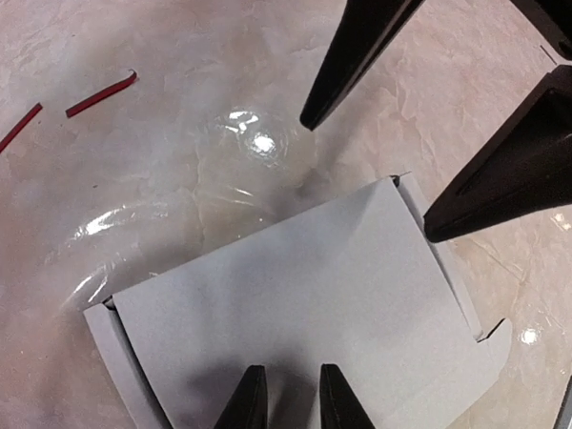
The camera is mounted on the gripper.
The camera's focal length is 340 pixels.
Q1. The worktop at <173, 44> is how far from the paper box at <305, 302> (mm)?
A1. Just about 149 millimeters.

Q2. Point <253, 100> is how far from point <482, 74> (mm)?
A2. Just about 192 millimeters.

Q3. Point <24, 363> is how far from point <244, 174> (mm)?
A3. Just about 129 millimeters.

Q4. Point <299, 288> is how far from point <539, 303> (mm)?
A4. Just about 170 millimeters.

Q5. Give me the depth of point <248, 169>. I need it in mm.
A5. About 149 millimeters.

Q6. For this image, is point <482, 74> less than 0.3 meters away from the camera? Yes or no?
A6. yes

